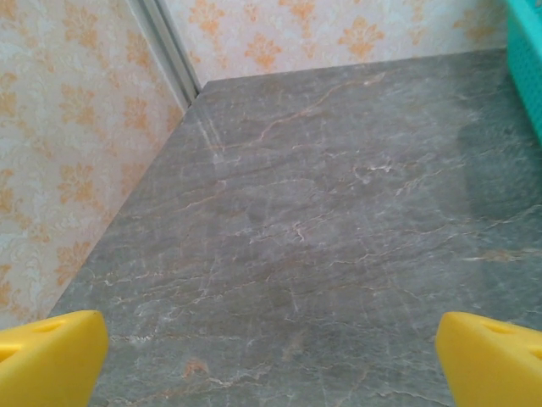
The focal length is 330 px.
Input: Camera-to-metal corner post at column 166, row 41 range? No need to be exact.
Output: The metal corner post at column 166, row 41 appears at a camera distance of 20 inches.
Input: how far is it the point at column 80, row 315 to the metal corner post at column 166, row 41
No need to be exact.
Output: Straight-line distance, the point at column 80, row 315 to the metal corner post at column 166, row 41: 20 inches.
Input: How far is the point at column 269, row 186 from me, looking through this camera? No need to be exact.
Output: The depth of the point at column 269, row 186 is 14 inches.
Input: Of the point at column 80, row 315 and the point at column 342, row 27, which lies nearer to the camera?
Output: Of the point at column 80, row 315 and the point at column 342, row 27, the camera is closer to the point at column 80, row 315.
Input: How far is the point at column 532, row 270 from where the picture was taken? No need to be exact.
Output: The point at column 532, row 270 sits 9 inches from the camera.
